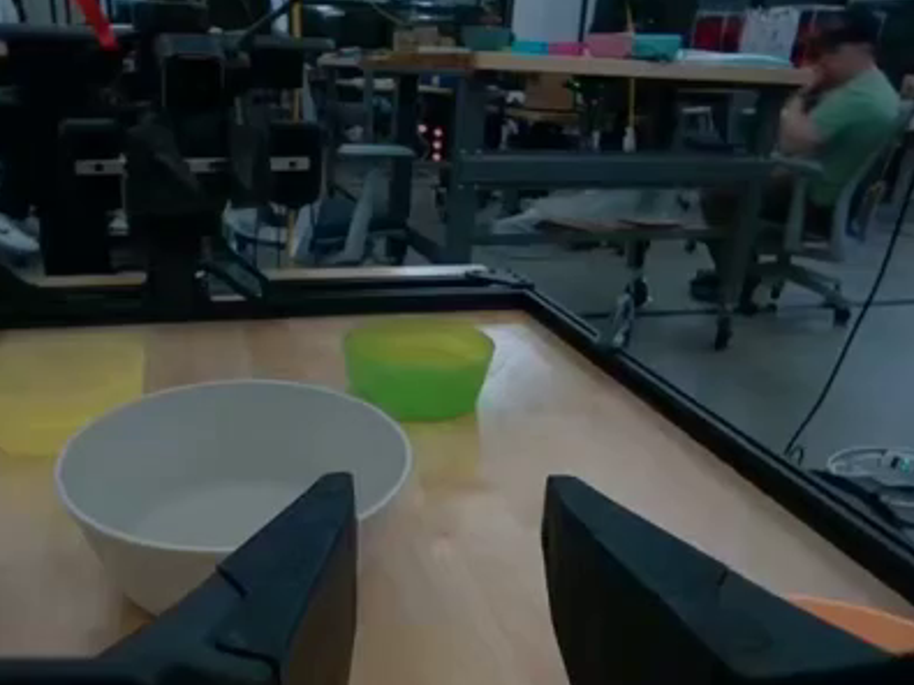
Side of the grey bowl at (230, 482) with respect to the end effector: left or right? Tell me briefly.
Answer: Should be left.
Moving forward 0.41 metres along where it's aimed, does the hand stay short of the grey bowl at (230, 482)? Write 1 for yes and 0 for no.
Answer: 0
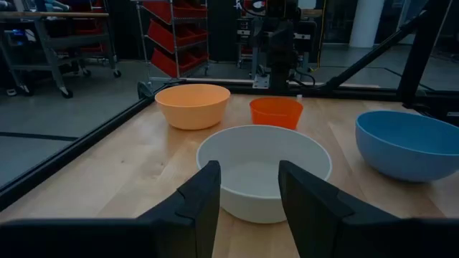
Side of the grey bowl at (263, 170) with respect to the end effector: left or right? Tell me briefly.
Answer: Should be right.
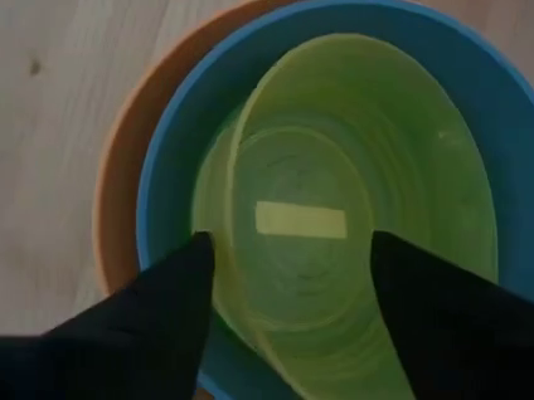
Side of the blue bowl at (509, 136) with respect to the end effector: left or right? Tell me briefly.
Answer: Should be right.
